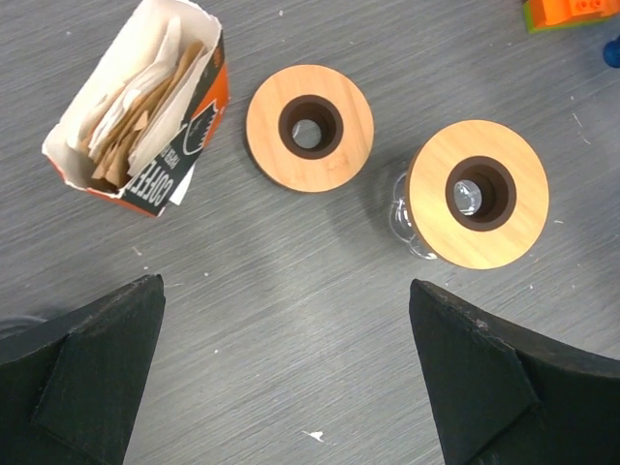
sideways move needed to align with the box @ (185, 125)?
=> left by 0.074 m
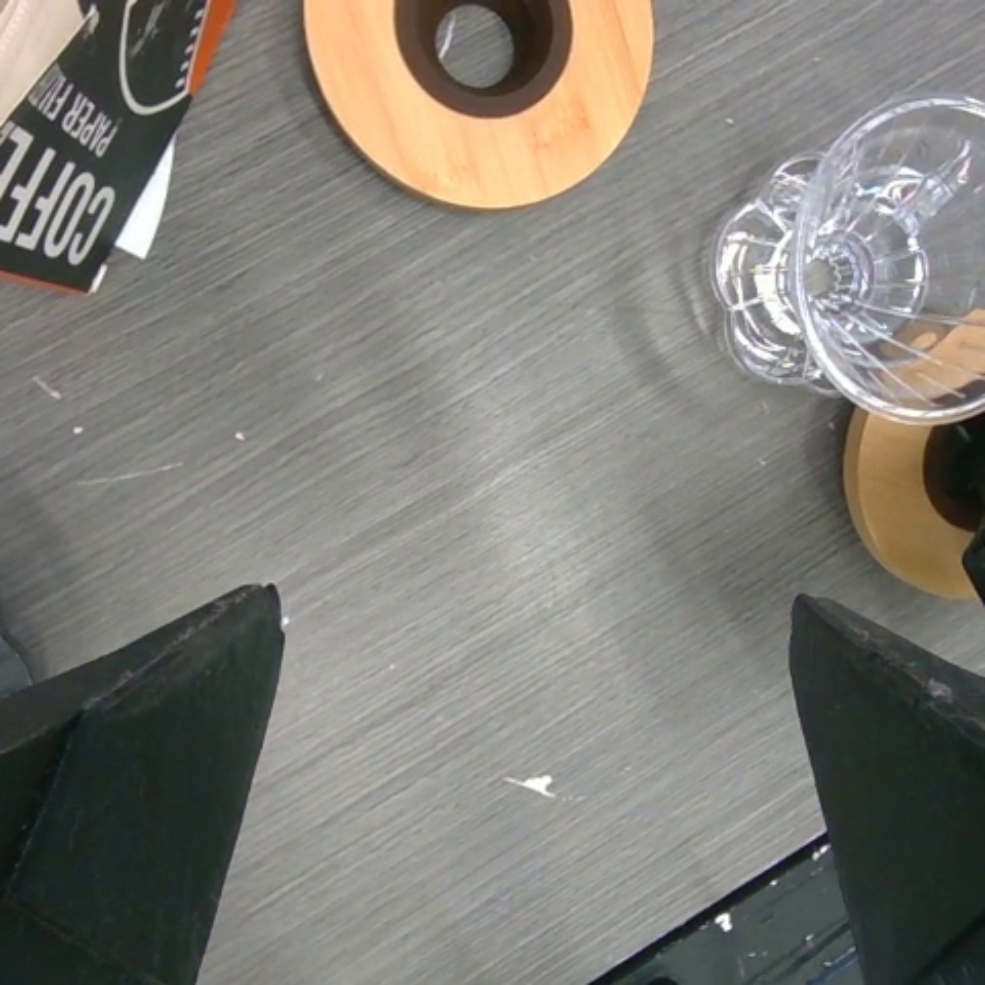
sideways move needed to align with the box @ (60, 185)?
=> left by 0.132 m
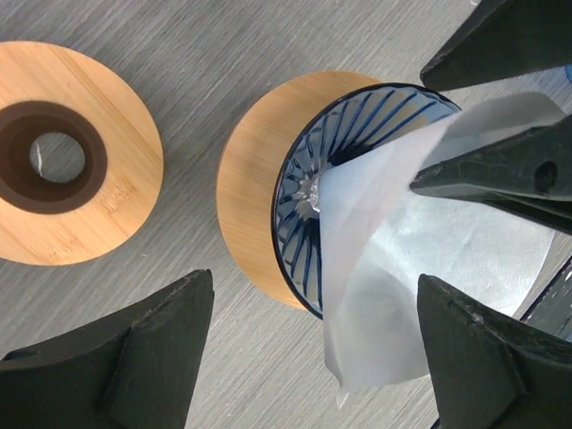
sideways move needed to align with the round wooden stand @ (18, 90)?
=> left by 0.154 m
